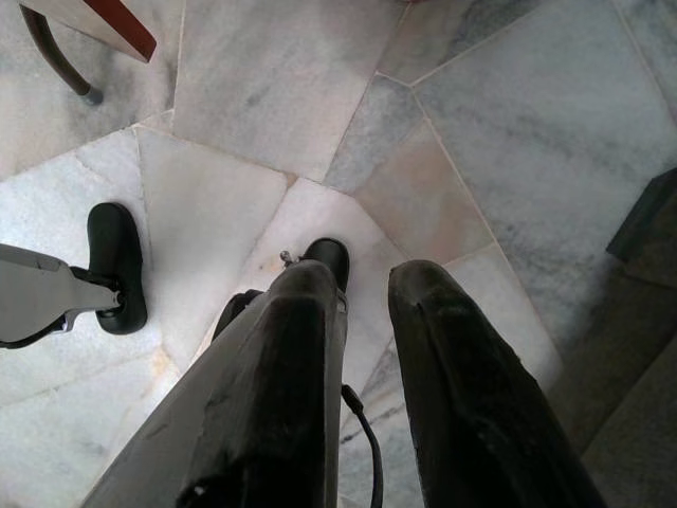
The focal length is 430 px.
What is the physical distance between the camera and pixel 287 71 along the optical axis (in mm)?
611

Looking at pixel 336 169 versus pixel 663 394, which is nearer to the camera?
pixel 663 394

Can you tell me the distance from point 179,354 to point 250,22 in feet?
1.671

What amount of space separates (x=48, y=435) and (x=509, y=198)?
82.6 centimetres

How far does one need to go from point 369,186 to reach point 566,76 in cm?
32.2

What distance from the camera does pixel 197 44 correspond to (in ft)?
1.994

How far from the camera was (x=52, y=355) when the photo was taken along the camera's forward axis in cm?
67.8

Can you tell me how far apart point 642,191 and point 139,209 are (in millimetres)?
752

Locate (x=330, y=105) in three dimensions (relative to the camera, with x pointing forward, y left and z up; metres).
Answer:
(0.615, 0.011, 0.213)

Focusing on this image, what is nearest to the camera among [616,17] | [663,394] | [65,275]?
[663,394]

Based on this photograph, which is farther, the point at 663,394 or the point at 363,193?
the point at 363,193

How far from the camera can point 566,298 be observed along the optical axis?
25.19 inches

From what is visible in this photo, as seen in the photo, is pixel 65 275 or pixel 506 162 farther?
pixel 506 162

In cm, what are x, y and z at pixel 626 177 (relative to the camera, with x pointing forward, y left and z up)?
(61.8, -42.4, 10.9)

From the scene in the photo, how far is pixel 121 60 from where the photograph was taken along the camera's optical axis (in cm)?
61.3

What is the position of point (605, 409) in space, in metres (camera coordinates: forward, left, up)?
(0.434, -0.275, -0.162)

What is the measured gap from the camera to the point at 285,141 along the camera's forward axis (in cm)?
62.4

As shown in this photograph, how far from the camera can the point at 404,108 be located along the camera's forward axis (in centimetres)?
61.3

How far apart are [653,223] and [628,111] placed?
0.599ft

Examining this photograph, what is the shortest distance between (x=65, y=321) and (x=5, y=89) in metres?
0.392

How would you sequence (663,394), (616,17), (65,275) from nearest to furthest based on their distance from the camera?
(663,394)
(65,275)
(616,17)

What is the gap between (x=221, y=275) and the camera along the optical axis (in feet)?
2.132

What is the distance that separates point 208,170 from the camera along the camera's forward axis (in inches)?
24.86
